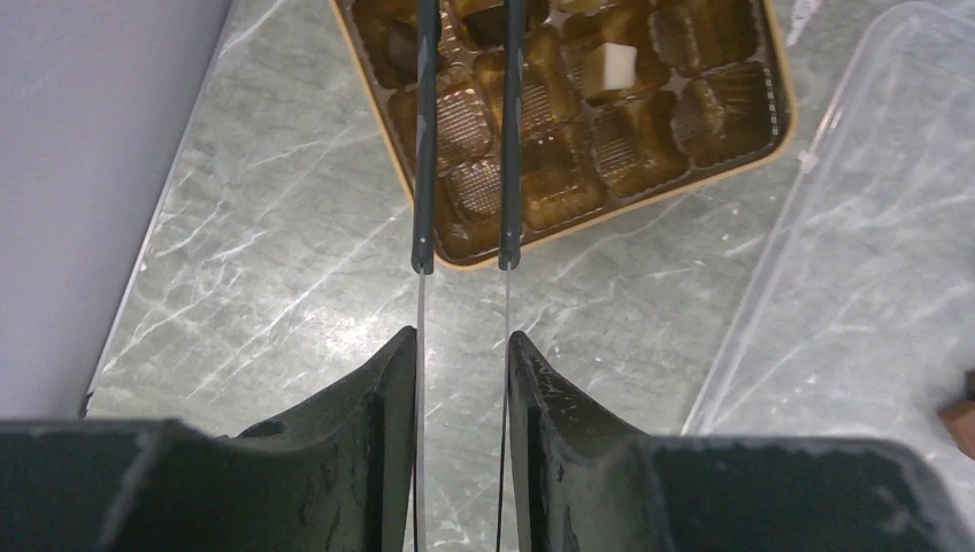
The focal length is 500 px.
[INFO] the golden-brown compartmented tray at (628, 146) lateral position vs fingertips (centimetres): 8.2 to the right
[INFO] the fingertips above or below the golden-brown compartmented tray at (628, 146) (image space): below
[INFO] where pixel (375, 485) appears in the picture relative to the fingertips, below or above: below
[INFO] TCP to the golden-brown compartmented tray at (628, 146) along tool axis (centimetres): 14.7
